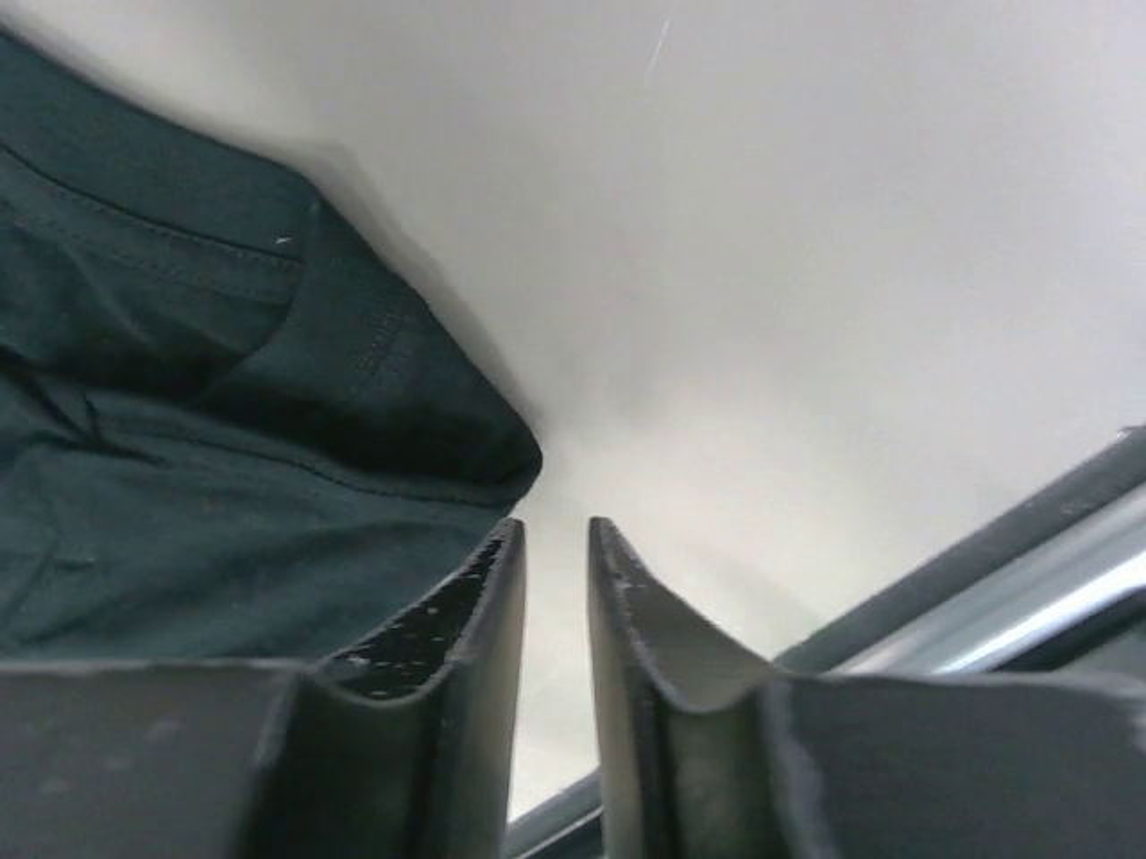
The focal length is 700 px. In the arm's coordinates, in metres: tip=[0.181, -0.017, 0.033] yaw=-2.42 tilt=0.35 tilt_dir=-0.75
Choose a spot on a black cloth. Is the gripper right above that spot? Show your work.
Black cloth: pixel (256, 451)
Spot straight below the gripper: (560, 466)
Offset right in the picture ≈ -0.064 m
Offset up in the picture ≈ 0.014 m
Picture right, in the arm's axes = (cos(yaw), sin(yaw)) = (cos(-2.42), sin(-2.42)) = (-0.751, -0.661)
Picture up, in the arm's axes = (-sin(yaw), cos(yaw)) = (0.661, -0.751)
Move = offset right × picture right + offset up × picture up = -0.064 × (-0.751, -0.661) + 0.014 × (0.661, -0.751) = (0.057, 0.032) m
New position = tip + move = (0.181, -0.017) + (0.057, 0.032) = (0.238, 0.015) m
Distance to move = √(0.057² + 0.032²) = 0.065 m
Lined up (within 0.02 m)? 0.065 ≥ 0.02, so no
